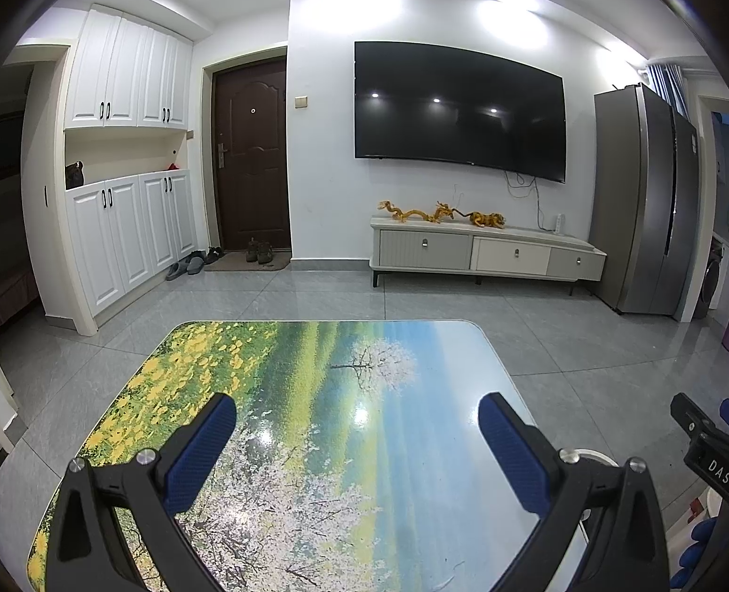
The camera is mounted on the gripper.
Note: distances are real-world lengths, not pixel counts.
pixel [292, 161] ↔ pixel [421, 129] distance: 0.91 meters
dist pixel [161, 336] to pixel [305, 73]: 1.93 meters
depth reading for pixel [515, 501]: 0.19 meters
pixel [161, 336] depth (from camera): 1.26 meters
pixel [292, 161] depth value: 1.84 meters
